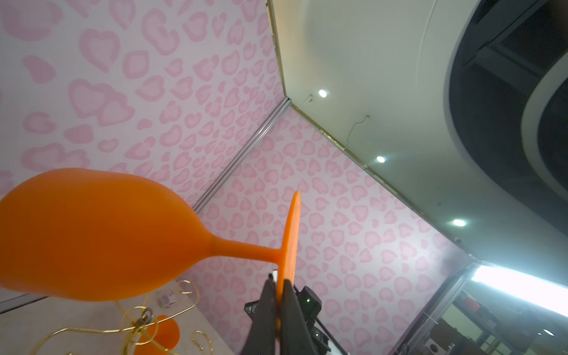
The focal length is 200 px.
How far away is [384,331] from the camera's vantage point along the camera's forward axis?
821 mm

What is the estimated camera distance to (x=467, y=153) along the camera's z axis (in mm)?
1900

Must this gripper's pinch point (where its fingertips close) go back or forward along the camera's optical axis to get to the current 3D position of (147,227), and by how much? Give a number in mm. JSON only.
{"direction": "forward", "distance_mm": 20}

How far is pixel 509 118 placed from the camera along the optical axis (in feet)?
5.852

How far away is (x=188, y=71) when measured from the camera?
1.605ft

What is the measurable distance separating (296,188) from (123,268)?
0.861 metres

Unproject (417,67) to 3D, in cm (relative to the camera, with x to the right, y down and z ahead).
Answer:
(114.2, -83.7, 160.7)

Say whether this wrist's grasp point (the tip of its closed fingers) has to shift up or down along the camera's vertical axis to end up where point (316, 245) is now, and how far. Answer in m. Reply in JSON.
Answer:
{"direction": "down", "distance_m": 0.240}

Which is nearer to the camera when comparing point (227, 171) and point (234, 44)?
point (234, 44)

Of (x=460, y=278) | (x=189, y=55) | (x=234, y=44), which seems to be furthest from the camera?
(x=460, y=278)

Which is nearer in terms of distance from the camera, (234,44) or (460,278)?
(234,44)

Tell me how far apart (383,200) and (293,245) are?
909 millimetres

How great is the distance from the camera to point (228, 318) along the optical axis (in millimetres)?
909

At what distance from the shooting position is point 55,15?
0.270 metres

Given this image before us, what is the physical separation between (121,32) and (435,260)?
47.00 inches

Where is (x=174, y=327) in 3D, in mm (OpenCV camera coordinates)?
(-274, 378, 534)

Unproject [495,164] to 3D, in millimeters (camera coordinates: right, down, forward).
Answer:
(2109, -116, 1905)

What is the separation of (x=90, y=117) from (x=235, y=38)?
37.9 centimetres

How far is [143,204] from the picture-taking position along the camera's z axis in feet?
0.394

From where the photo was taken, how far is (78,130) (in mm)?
378

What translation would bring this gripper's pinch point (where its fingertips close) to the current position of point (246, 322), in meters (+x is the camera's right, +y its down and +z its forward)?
(-0.134, 0.562, 0.806)

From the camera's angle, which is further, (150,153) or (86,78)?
(150,153)

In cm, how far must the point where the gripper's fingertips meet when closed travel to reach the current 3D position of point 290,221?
3.4

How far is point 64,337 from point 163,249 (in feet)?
2.208

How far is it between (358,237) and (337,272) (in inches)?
6.93

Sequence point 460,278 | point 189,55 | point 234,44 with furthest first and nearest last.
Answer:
1. point 460,278
2. point 234,44
3. point 189,55

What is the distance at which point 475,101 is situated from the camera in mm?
1810
